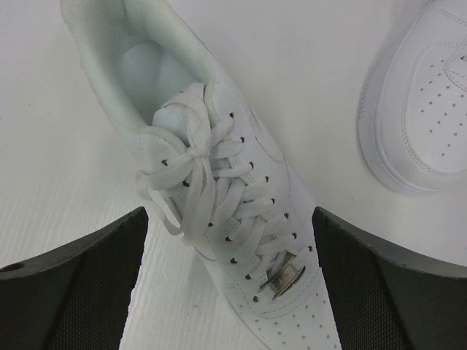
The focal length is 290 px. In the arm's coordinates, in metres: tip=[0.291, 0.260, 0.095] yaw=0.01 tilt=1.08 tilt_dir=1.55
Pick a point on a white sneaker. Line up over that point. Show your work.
White sneaker: pixel (412, 119)
Going straight down, the gripper lands at: (228, 215)
Error right in the picture ≈ 0.136 m
Error up in the picture ≈ 0.070 m
Picture right, in the arm's axes = (cos(yaw), sin(yaw)) = (cos(0.01), sin(0.01)) = (1.000, 0.010)
Picture up, in the arm's axes = (-sin(yaw), cos(yaw)) = (-0.010, 1.000)
Move = error right * picture right + error up * picture up = 0.136 * (1.000, 0.010) + 0.070 * (-0.010, 1.000) = (0.135, 0.071) m
Target = tip + move = (0.291, 0.260) + (0.135, 0.071) = (0.426, 0.331) m
Distance to move = sqrt(0.135^2 + 0.071^2) = 0.153 m
Lined up already (within 0.02 m)? 0.153 >= 0.02, so no
